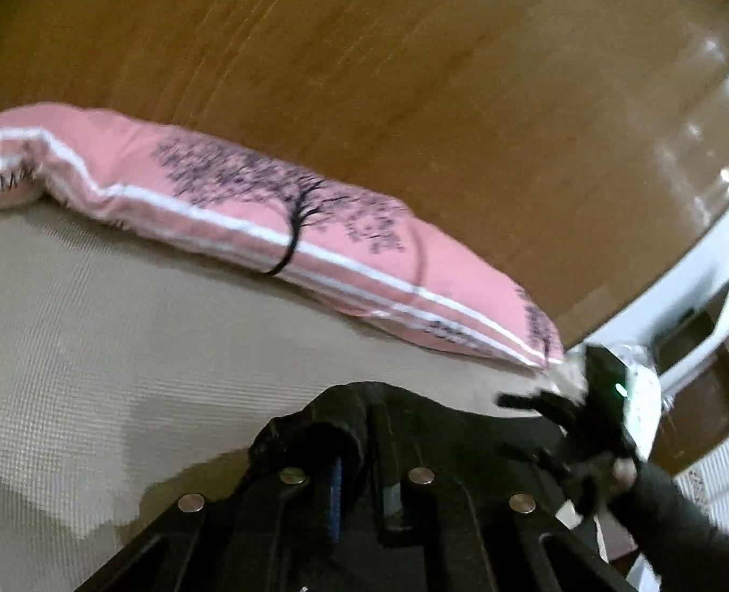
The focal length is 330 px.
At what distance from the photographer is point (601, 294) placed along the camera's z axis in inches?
29.36

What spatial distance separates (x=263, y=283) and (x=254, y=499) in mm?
252

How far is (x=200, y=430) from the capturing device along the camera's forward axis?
7.25 inches

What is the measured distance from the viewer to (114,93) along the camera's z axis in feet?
0.858

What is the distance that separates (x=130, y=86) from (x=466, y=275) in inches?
19.22

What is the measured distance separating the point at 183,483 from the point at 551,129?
588 millimetres

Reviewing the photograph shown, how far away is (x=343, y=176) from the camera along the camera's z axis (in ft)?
1.426

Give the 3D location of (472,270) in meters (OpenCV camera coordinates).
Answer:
(0.141, -0.035, 0.416)

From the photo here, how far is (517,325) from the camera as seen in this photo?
0.507 m

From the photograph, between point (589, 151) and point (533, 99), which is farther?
point (589, 151)

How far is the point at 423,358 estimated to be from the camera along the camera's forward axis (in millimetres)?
408

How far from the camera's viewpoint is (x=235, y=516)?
5.7cm

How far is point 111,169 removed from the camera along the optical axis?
17.6 cm

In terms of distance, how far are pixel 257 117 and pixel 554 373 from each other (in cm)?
100.6

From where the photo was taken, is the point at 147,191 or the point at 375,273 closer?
the point at 147,191

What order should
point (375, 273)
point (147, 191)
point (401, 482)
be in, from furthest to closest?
point (375, 273), point (147, 191), point (401, 482)

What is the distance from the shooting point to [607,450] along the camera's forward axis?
0.228m

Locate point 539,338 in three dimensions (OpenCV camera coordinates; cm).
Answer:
(34.6, 7.6, 58.5)

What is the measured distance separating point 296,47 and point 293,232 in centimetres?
23.2

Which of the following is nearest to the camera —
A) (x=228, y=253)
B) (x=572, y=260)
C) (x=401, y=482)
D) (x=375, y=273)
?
(x=401, y=482)

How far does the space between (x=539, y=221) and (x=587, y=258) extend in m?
0.215

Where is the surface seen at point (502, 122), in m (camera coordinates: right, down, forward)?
(0.193, -0.246, 0.387)

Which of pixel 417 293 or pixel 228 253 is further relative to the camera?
pixel 417 293
